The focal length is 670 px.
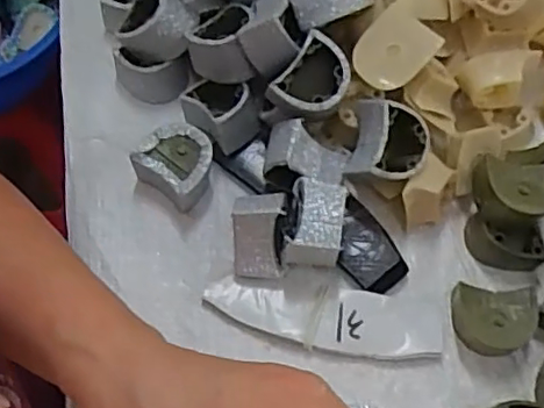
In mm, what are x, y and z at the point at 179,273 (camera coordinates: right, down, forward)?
(-61, 46, 434)

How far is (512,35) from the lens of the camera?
0.45 m

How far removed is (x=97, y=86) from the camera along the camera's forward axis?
50.1 cm

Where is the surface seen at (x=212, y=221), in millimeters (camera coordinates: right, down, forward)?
(-41, 12, 453)

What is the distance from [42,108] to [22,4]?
4.41 inches

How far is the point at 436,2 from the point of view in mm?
450

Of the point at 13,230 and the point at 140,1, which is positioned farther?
the point at 140,1

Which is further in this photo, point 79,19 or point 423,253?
point 79,19

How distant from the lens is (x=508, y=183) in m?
0.41

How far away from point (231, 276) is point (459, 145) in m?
0.17

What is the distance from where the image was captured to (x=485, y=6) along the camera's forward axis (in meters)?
0.43

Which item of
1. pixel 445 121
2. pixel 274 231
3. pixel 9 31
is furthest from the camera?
pixel 9 31

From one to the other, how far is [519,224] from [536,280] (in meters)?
0.04

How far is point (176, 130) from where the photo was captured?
17.73 inches

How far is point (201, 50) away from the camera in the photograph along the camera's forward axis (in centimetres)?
45.1

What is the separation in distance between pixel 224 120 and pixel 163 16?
0.267 feet

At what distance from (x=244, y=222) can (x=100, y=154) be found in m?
0.13

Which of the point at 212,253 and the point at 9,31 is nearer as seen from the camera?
the point at 212,253

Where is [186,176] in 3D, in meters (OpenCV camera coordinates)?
(-0.056, -0.018, 0.436)

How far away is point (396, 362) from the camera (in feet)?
1.35

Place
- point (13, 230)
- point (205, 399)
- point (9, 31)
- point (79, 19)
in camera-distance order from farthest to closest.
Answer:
point (9, 31) → point (79, 19) → point (13, 230) → point (205, 399)

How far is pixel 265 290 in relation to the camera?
42.7 cm

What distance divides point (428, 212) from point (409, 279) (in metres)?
0.04
